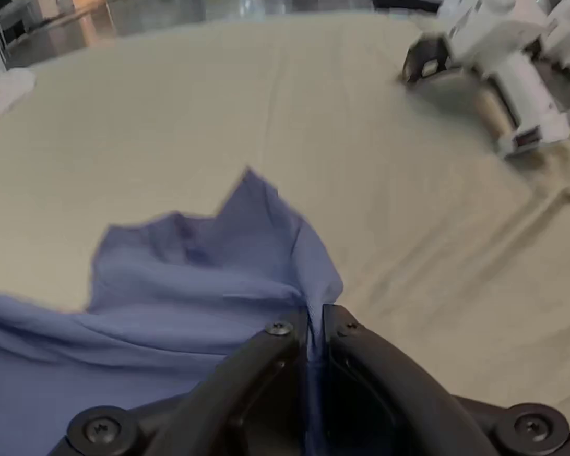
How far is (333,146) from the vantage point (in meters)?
0.290

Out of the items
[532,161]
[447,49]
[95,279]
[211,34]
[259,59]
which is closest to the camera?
[95,279]

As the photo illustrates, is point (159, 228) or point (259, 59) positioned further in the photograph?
point (259, 59)

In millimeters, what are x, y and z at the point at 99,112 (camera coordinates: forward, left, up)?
(379, 291, 162)

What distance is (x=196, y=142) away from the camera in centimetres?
31.1

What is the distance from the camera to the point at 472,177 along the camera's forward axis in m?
0.250

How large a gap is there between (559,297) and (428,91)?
12.16 inches

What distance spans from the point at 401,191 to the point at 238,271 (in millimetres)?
156

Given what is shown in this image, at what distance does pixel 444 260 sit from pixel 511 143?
181mm

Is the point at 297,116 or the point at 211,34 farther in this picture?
the point at 211,34

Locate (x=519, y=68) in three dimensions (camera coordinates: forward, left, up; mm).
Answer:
(227, -261, 172)

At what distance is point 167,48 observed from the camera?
0.507 meters

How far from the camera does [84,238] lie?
24.8cm

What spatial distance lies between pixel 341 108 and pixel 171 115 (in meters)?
0.216

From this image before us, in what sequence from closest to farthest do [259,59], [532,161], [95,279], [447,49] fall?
[95,279] < [532,161] < [447,49] < [259,59]

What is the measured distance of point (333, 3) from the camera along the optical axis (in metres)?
2.206

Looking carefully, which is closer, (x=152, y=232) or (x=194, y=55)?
(x=152, y=232)

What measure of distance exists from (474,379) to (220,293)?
176mm

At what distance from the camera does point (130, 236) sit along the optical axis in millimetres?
233

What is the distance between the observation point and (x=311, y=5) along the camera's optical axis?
2224 millimetres

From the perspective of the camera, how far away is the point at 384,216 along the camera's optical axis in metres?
0.236

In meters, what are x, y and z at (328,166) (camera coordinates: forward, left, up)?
(0.274, -0.040, 0.058)

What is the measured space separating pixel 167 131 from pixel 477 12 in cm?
38.6
